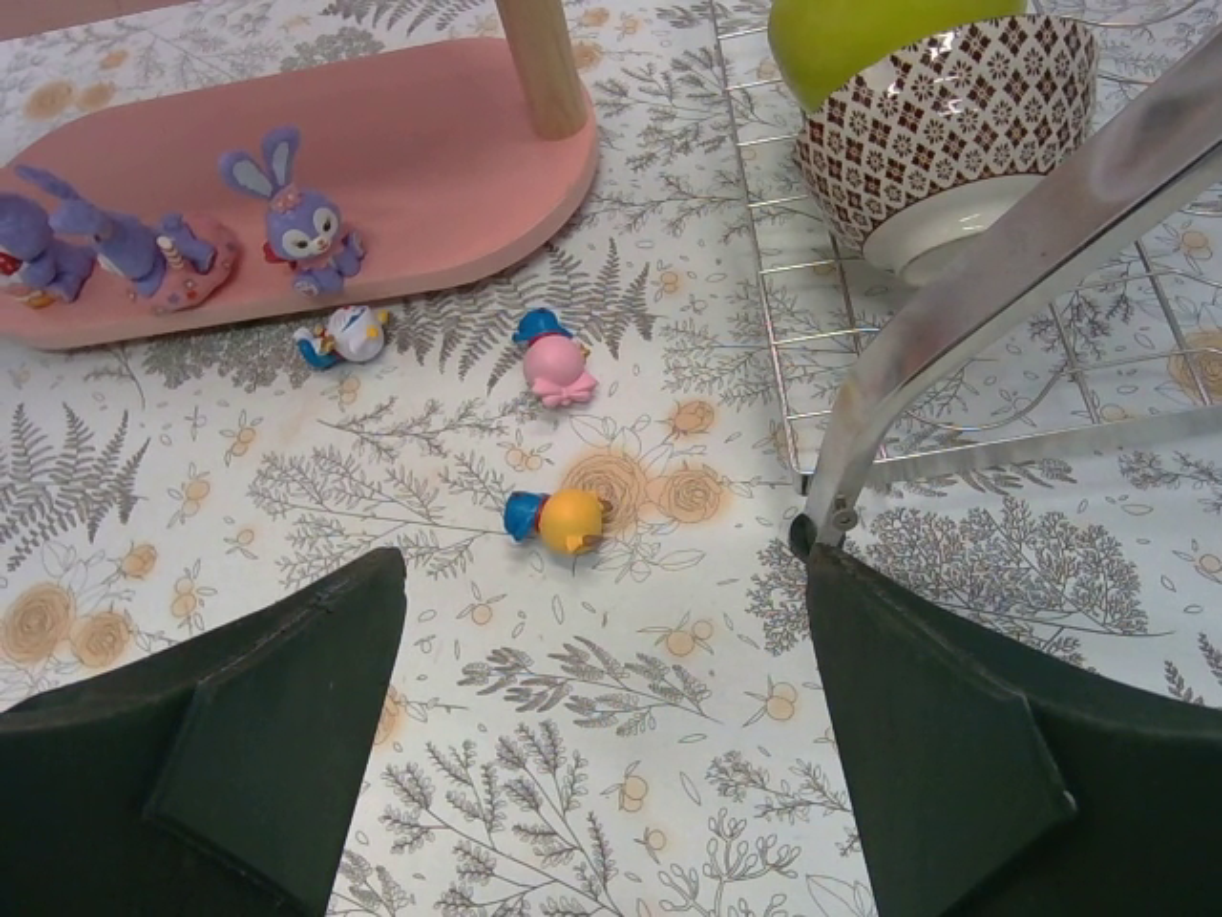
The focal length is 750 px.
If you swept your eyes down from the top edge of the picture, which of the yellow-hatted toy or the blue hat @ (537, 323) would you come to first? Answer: the blue hat
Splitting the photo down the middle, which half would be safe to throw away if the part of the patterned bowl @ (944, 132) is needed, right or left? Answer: left
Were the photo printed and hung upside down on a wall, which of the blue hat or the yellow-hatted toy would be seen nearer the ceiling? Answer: the yellow-hatted toy
